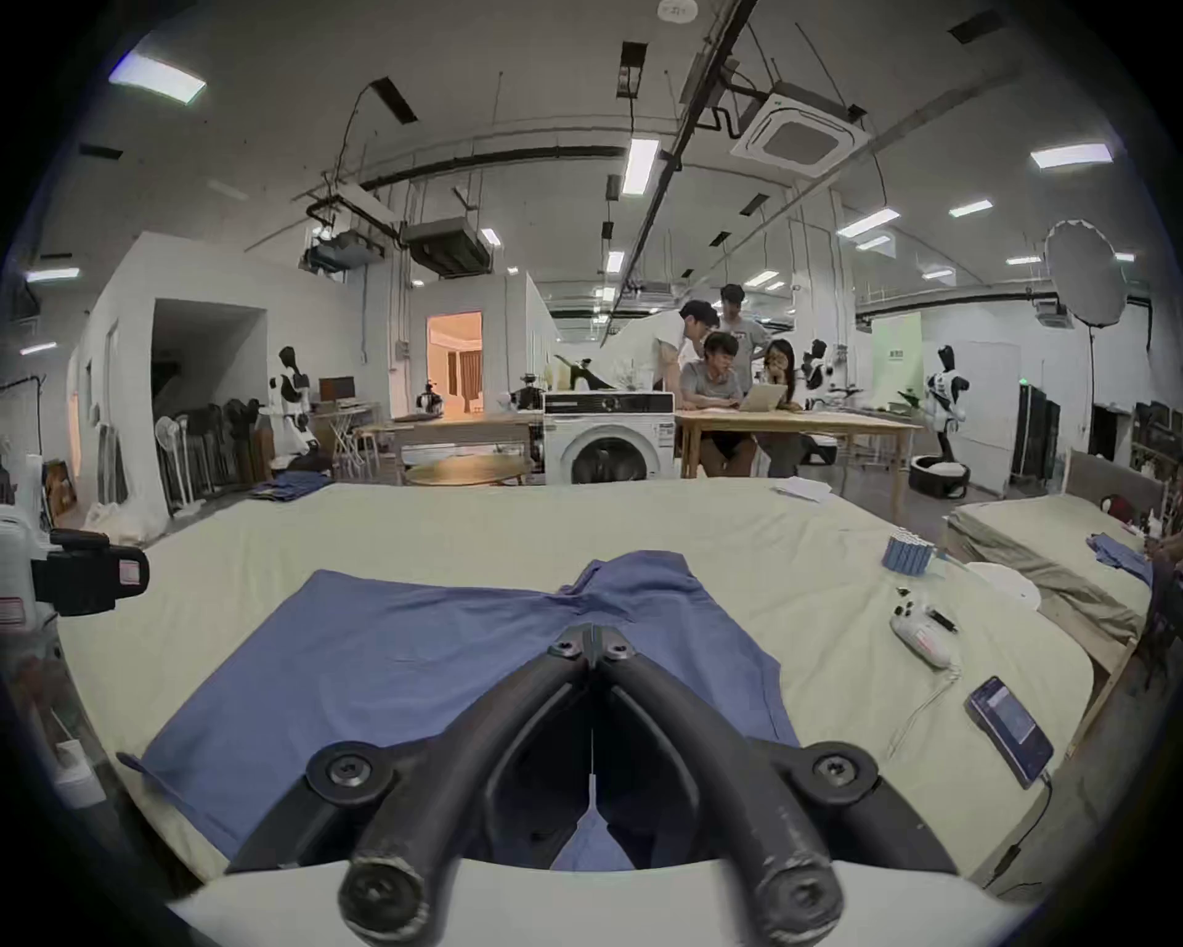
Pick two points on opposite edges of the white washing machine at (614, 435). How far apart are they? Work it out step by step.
Physical size: about 58.1 cm
Edge pixels: (543, 438), (674, 433)
Apparent size = sqrt((674 - 543)^2 + (438 - 433)^2) = 131 px
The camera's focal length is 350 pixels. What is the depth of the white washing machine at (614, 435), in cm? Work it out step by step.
Depth = focal length * physical size / apparent size = 350 * 58.1 / 131 = 155.2 cm
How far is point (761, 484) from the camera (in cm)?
102.3
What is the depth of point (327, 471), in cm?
314.8
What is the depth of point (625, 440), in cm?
154.5
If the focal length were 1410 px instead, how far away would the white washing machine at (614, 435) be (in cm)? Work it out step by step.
Depth = focal length * physical size / apparent size = 1410 * 58.1 / 131 = 625.4 cm
